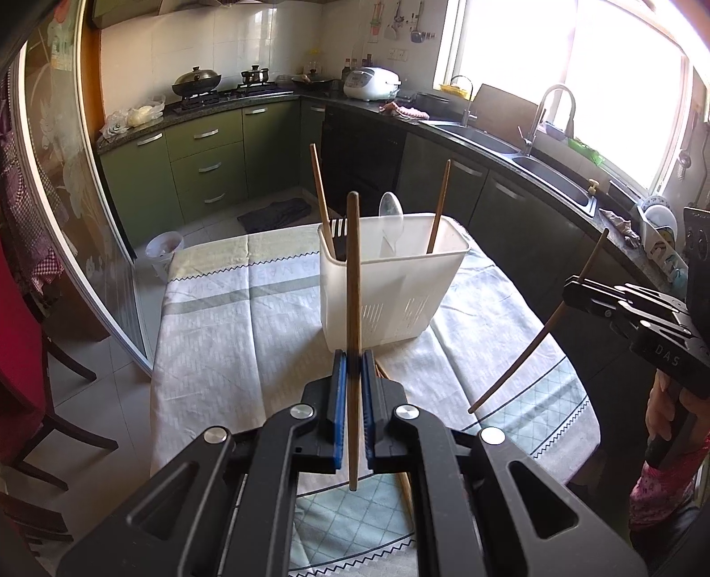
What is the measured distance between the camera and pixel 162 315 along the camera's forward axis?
1.103ft

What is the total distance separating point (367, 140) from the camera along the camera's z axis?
1.199 meters

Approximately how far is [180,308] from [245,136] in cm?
145.7

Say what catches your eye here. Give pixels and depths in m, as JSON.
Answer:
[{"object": "white utensil holder", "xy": [390, 289], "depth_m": 0.263}, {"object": "tablecloth", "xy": [212, 321], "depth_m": 0.347}, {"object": "chopstick", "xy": [353, 285], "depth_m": 0.115}]

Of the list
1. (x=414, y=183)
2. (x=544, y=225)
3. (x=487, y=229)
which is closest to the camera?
(x=544, y=225)

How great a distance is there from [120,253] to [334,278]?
1.541m

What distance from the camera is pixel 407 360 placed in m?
0.340

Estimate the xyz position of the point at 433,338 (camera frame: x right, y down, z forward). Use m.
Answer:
(0.109, 0.069, 0.369)

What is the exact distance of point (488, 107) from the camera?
1.092m

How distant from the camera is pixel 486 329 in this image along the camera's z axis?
0.389 m

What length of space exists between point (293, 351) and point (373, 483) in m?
0.186

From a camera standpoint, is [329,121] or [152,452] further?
[329,121]

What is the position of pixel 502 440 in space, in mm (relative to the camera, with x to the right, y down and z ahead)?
(43, 43, 62)

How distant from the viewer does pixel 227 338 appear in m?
0.332

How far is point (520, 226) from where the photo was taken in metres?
0.822

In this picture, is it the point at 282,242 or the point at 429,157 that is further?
the point at 429,157

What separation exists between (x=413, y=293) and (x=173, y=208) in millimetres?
1675

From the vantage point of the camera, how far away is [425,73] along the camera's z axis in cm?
127.2
